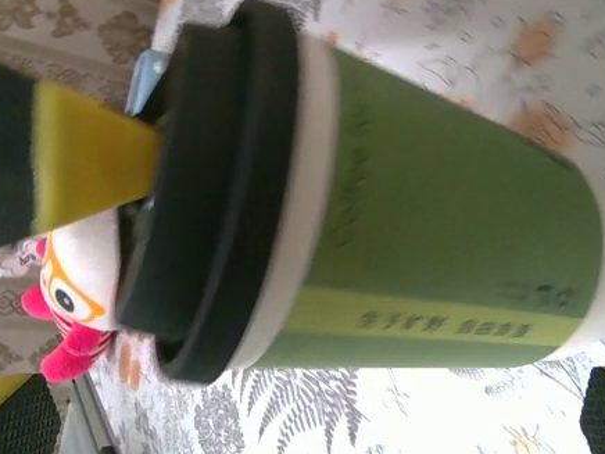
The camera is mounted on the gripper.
If this photo were rotated 90 degrees counterclockwise, would the plush toy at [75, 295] be below or above the mint cup?
1. below
2. above
1.

Which way, left or right, would the plush toy travel in the picture if someone kicked it straight away from the mint cup?
1. right
2. left
2.

